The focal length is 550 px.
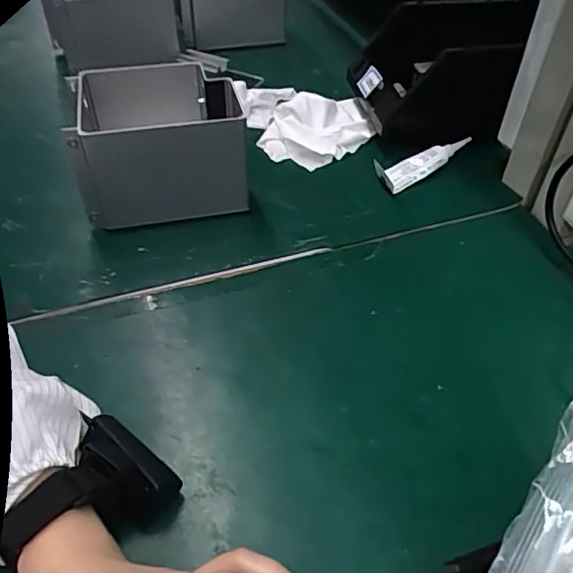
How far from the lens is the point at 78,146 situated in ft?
1.55

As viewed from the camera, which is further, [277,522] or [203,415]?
[203,415]

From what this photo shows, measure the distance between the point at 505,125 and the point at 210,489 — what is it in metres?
0.47

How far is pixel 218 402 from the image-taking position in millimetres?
415

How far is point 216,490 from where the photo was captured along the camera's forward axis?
1.212ft

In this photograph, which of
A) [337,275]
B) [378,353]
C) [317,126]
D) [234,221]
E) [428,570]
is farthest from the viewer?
[317,126]

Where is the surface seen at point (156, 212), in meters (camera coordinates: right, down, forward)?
(-0.127, -0.072, 0.534)

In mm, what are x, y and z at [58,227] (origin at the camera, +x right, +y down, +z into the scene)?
(-225, -58, 539)

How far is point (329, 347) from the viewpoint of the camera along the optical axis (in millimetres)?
449

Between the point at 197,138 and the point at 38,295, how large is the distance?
197 millimetres

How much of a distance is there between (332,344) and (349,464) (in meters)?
0.10

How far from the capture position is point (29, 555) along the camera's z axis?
11.19 inches

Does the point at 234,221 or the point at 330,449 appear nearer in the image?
the point at 330,449

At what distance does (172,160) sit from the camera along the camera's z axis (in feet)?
1.65

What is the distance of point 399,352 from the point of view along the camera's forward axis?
17.72 inches

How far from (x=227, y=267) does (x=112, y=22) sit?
51.3 centimetres

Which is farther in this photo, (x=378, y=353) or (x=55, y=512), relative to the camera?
(x=378, y=353)

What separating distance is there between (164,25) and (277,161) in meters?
0.30

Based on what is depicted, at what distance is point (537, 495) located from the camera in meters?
0.22

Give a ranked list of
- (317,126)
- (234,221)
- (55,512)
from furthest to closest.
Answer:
(317,126)
(234,221)
(55,512)

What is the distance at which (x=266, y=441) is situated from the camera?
396mm

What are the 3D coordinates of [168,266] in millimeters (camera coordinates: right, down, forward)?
(-109, -19, 504)

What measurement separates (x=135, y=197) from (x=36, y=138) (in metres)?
0.24
